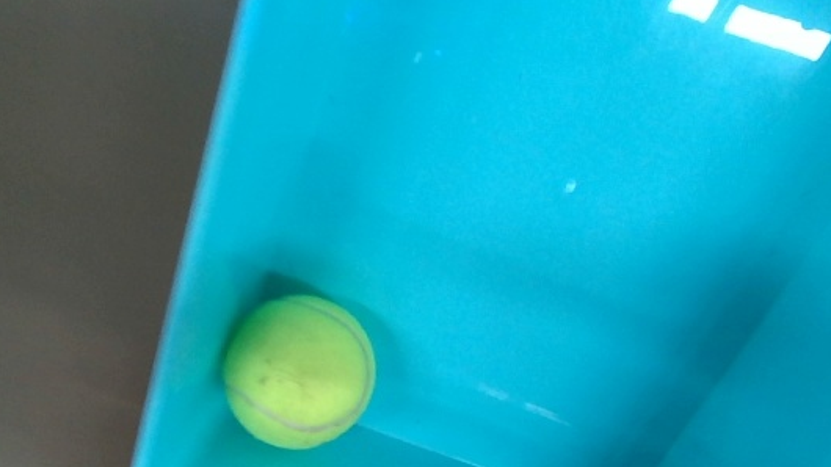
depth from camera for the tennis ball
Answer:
22.4cm
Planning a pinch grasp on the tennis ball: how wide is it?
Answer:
6.0cm
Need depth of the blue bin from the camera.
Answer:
21.4cm
